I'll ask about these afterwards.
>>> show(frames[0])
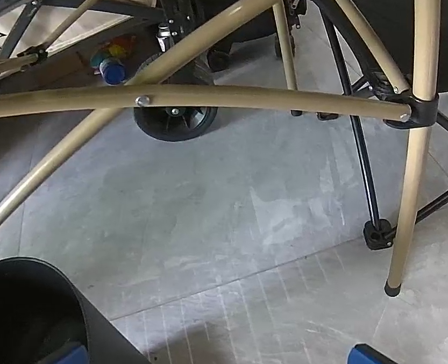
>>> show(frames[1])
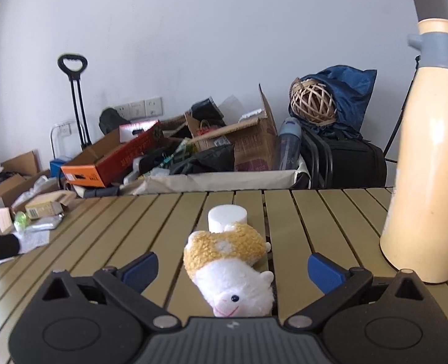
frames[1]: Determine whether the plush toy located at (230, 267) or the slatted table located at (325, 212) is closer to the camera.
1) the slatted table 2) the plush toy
2) the plush toy

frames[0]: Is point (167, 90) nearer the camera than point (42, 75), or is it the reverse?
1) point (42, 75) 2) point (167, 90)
2) point (167, 90)

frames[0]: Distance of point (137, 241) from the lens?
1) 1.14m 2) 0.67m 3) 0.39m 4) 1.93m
2) 0.67m

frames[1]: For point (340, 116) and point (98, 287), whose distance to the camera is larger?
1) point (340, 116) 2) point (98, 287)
1) point (340, 116)

